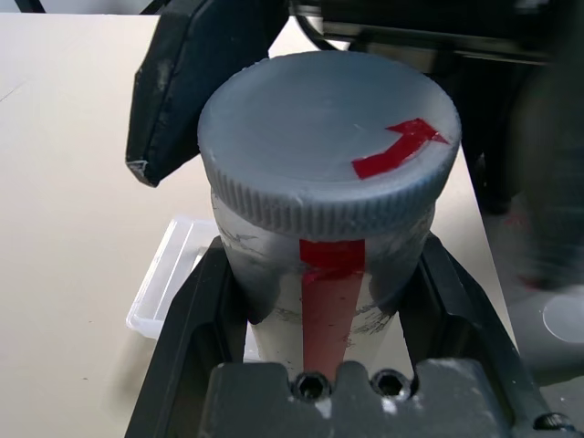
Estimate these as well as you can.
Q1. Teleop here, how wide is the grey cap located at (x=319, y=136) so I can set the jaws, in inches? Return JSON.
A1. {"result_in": 2.0}

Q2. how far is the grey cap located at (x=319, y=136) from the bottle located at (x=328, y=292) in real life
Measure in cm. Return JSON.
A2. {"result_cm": 3.4}

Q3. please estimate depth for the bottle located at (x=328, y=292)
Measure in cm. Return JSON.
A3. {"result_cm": 8.0}

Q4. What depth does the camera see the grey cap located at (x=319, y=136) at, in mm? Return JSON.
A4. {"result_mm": 71}

